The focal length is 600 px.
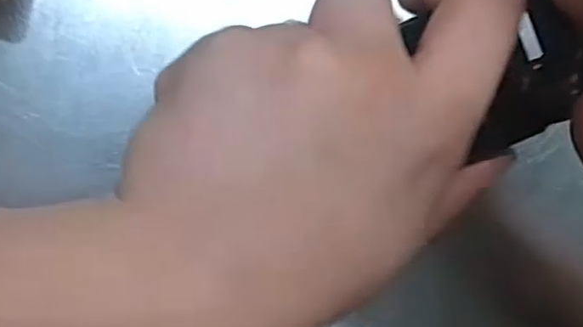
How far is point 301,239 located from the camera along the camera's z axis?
154 mm

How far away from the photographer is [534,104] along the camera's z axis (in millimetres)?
215

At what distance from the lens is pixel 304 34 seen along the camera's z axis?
15.3 cm

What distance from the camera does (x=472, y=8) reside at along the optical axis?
0.572 feet

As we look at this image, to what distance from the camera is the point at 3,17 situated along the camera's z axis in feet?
0.687

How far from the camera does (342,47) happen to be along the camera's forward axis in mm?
157

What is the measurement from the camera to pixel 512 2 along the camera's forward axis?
0.176m

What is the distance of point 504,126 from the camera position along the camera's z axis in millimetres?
217

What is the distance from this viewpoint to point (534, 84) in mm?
214

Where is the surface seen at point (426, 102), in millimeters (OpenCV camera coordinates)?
(33, -16, 162)
